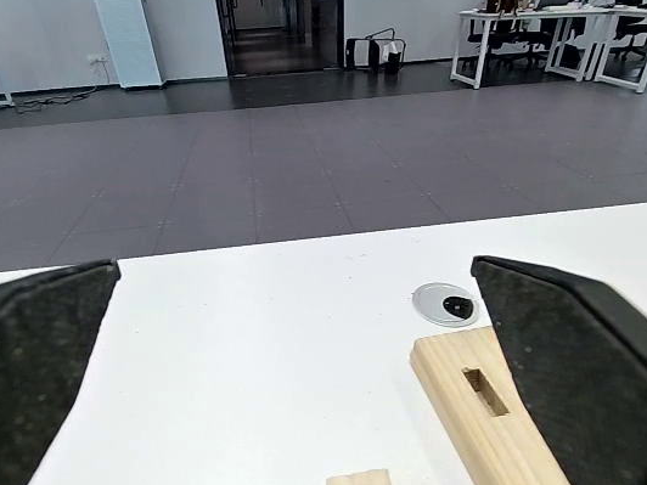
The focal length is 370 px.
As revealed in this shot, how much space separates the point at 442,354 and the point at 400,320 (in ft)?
0.233

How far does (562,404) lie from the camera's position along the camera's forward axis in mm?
64

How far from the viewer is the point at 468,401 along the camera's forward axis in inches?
9.46

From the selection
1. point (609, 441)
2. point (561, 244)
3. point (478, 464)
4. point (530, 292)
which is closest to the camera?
point (609, 441)

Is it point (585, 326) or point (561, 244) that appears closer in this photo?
point (585, 326)

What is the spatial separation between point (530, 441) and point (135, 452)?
0.257 meters

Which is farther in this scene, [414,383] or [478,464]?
[414,383]

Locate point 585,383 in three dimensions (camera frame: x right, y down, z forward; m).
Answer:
(0.043, 0.023, 0.059)

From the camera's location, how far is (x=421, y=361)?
28.7cm

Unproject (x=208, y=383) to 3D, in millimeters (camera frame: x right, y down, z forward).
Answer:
(-95, 116, 297)

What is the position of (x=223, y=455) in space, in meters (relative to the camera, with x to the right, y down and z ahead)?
(-0.068, 0.145, 0.244)

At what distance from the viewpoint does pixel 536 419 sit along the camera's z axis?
71 mm

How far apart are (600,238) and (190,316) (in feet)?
1.609

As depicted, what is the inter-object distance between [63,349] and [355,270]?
1.173ft

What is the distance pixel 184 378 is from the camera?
302 millimetres

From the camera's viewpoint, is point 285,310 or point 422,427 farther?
point 285,310

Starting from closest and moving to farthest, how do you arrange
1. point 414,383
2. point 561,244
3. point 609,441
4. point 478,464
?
point 609,441 → point 478,464 → point 414,383 → point 561,244

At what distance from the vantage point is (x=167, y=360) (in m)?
0.320

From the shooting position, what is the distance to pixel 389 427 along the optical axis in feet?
0.832

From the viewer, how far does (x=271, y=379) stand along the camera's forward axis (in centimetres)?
29.6

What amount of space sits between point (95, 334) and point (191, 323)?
28.8 cm

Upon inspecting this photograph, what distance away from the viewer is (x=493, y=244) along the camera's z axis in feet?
1.492

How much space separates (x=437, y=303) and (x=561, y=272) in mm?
308
